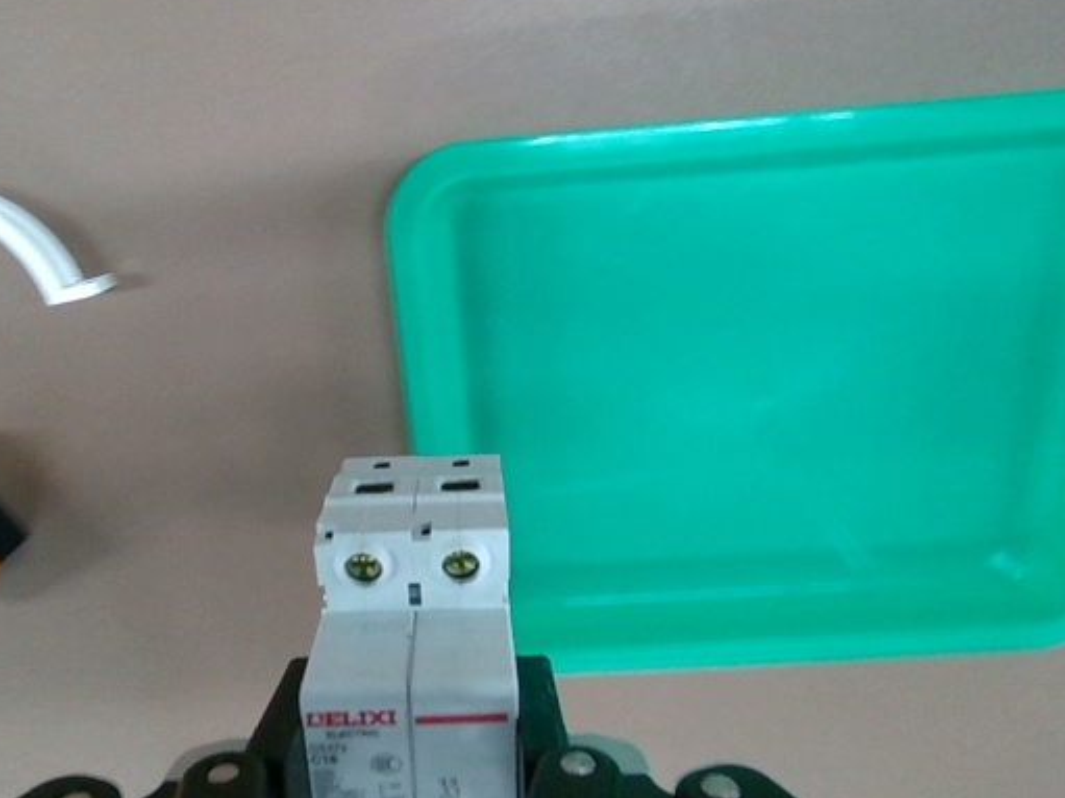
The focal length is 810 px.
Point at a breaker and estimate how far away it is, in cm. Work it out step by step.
Position in the image: (409, 694)
Opposite edges: (305, 682), (514, 669)
Size in the image = √((514 - 305)² + (682 - 669)²) = 209 px
Actual size ≈ 3.4 cm
Distance = focal length · actual size / size in the image = 810 · 3.4 / 209 = 13.2 cm
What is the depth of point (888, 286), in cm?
36.2
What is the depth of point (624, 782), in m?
0.116
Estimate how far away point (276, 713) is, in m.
0.136
